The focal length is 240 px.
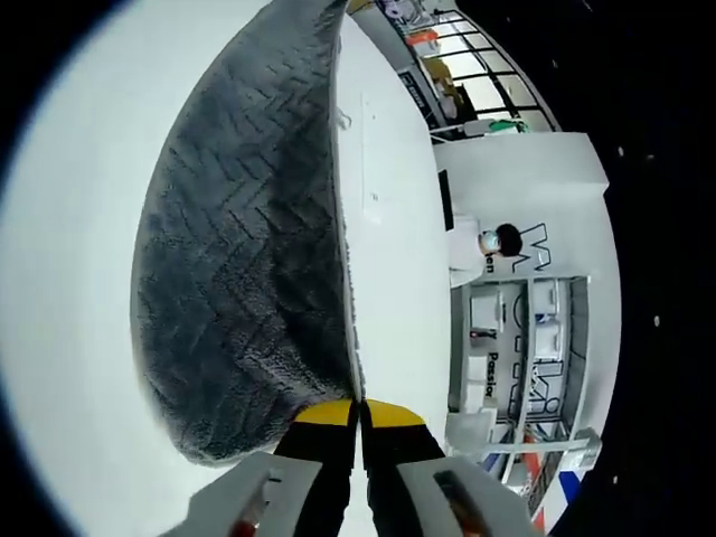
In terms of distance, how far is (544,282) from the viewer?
5.296 feet

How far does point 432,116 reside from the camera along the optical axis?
1.979 meters

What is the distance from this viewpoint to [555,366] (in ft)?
5.409

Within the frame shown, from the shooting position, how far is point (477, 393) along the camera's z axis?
67.35 inches

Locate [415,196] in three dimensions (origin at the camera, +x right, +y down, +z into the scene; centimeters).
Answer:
(14.6, -23.8, 57.6)

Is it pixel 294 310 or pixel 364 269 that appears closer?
pixel 294 310

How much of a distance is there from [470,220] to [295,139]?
1.555 metres

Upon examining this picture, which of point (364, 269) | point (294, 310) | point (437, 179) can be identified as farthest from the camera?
point (437, 179)

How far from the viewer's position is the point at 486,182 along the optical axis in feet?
6.849

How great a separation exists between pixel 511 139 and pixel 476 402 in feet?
9.056

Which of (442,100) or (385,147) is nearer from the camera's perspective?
(385,147)

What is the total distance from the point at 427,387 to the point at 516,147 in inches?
106.82

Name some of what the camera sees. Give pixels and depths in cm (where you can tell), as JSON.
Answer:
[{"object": "lettered counter", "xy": [386, 246], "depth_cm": 39.4}, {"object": "table", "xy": [392, 224], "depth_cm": 42.2}, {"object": "person", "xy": [481, 246]}, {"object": "towel", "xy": [241, 235]}]

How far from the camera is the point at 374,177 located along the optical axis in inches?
14.89

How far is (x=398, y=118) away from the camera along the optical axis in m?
0.551

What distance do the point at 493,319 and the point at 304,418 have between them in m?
2.284

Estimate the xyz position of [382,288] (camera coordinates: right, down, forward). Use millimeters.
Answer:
(34, 2, 368)

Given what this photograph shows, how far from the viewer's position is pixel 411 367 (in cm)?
46.0
